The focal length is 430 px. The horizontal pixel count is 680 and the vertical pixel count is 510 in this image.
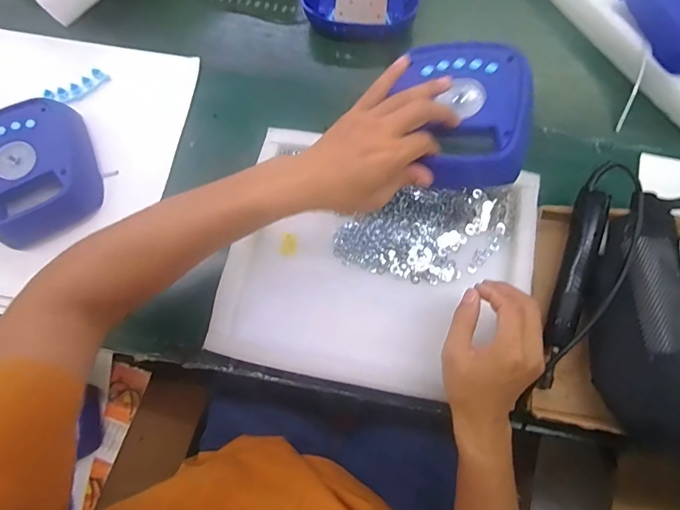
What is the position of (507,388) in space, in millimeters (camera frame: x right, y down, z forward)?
(158, 125, 392)

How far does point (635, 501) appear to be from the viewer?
2.490ft

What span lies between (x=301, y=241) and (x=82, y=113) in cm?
37.0

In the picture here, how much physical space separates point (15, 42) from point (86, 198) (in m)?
0.270

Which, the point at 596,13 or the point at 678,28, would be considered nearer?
the point at 678,28

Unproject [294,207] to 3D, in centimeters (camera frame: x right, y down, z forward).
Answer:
(-4.1, -4.4, 40.9)

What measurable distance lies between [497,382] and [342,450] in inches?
13.79

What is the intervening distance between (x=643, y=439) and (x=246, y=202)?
0.490 meters

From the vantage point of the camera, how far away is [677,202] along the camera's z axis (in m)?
0.491

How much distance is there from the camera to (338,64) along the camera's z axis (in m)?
0.656

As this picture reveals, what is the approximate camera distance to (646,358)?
46.5 cm

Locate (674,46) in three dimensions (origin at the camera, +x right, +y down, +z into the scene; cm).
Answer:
(44.5, -27.7, 54.0)

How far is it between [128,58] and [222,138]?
179mm

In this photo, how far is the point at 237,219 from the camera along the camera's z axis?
1.327 ft

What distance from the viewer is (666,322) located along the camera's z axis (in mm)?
472

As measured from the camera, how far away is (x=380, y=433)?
0.646 metres

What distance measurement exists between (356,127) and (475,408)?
295 mm

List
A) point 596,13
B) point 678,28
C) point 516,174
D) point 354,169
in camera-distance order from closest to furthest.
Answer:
point 354,169 → point 516,174 → point 678,28 → point 596,13

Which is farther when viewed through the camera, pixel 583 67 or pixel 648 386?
pixel 583 67

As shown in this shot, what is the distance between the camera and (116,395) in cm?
91.3

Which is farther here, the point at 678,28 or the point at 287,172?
the point at 678,28

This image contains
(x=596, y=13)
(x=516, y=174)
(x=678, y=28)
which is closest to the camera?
(x=516, y=174)

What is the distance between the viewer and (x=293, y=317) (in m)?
0.521
